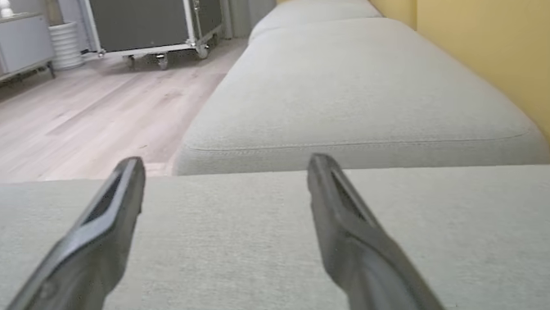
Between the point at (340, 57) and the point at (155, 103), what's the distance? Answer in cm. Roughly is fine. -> About 133 cm.
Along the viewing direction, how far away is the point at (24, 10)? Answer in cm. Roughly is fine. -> Roughly 293 cm.
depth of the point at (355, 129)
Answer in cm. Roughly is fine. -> It's about 62 cm away.
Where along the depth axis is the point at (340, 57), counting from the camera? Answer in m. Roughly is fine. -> It's about 0.92 m away.
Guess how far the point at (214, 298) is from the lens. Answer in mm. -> It's about 271 mm away.
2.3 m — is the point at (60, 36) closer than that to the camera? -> No.
